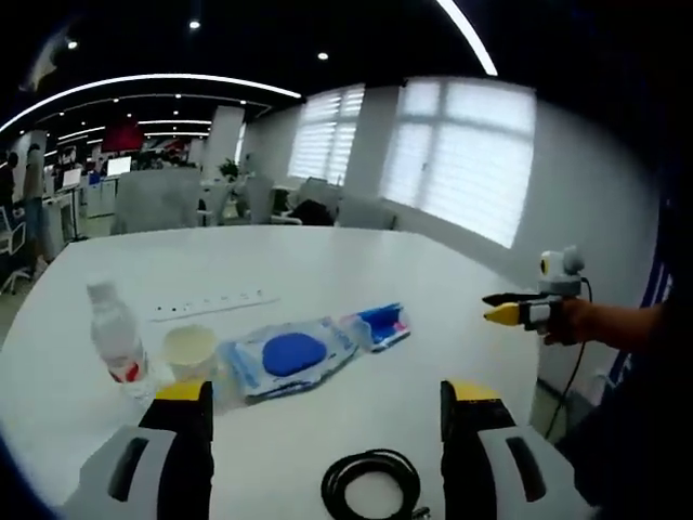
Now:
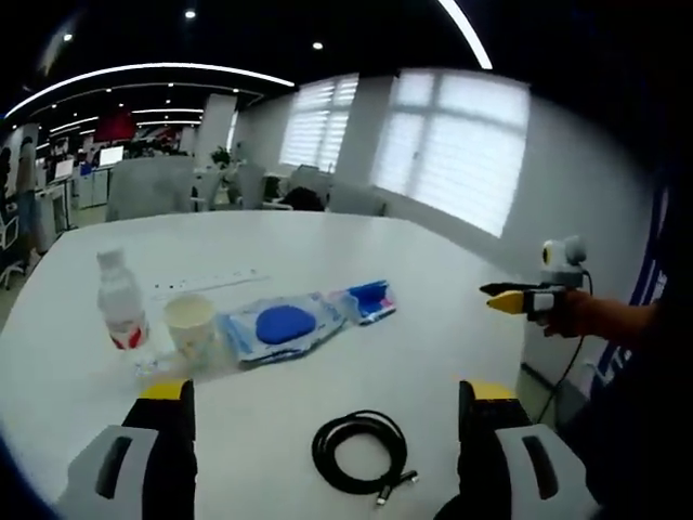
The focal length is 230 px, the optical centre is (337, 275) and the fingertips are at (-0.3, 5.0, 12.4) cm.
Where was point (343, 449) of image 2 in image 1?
[354, 487]
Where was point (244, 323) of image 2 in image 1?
[250, 352]
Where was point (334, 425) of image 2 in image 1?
[345, 463]
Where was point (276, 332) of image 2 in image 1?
[284, 362]
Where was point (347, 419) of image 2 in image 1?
[359, 457]
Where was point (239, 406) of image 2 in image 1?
[245, 443]
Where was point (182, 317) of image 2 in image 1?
[182, 353]
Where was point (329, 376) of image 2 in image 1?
[340, 410]
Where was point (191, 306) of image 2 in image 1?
[191, 338]
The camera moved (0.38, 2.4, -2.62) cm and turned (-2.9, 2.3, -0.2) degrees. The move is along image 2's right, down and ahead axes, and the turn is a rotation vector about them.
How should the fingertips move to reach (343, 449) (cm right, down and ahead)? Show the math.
Same point in image 1: (354, 487)
Lens distortion: too large to triangulate
Depth ~ 21.2 cm
Right of the camera ~ 0.8 cm
Down from the camera ~ 20.2 cm
Offset = (right, down, depth) - fingertips = (0.8, 20.2, 21.2) - (-0.3, 5.0, 12.4) = (1.1, 15.2, 8.8) cm
Between the fingers? no
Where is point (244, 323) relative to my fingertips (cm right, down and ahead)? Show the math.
Same point in image 1: (250, 352)
Lens distortion: too large to triangulate
Depth ~ 34.4 cm
Right of the camera ~ -15.0 cm
Down from the camera ~ 7.7 cm
Offset = (right, down, depth) - fingertips = (-15.0, 7.7, 34.4) - (-0.3, 5.0, 12.4) = (-14.7, 2.7, 22.0) cm
Between the fingers? no
